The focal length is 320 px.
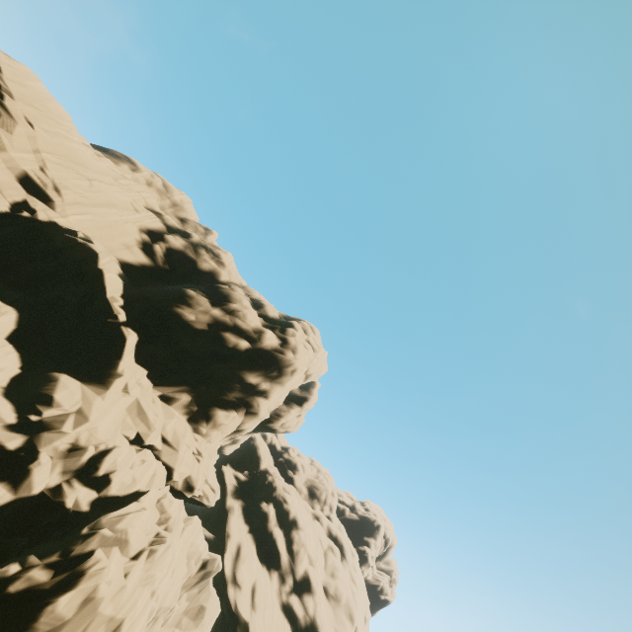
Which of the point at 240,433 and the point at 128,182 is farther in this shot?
the point at 128,182

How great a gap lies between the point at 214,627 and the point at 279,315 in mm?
25691

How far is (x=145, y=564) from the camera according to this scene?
1332 centimetres

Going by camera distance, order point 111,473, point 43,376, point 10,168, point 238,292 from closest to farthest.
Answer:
point 111,473 → point 43,376 → point 10,168 → point 238,292

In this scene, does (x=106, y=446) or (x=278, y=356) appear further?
(x=278, y=356)

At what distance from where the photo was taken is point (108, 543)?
1230 centimetres

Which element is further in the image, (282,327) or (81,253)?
(282,327)

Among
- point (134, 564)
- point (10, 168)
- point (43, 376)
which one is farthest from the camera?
point (10, 168)

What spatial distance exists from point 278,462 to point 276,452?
7.61 ft

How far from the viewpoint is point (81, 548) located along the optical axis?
11.7 metres

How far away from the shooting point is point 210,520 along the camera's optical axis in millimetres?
35188

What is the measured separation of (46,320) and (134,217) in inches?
551

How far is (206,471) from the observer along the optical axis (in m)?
20.2

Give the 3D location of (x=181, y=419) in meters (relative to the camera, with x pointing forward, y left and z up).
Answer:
(19.98, 8.52, -6.53)

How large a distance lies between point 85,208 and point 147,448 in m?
17.3

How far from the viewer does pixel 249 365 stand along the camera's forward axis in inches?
947

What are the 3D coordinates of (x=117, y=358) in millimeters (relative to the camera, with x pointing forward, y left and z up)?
(17734, 11167, -2411)

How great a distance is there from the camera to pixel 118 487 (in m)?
14.2

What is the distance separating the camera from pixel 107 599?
11664mm

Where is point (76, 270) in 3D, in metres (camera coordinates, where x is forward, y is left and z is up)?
(18.78, 14.23, 2.73)

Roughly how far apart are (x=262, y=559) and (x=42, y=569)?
2675 cm

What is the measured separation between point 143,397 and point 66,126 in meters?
21.7

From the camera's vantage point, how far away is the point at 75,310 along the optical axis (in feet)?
59.8
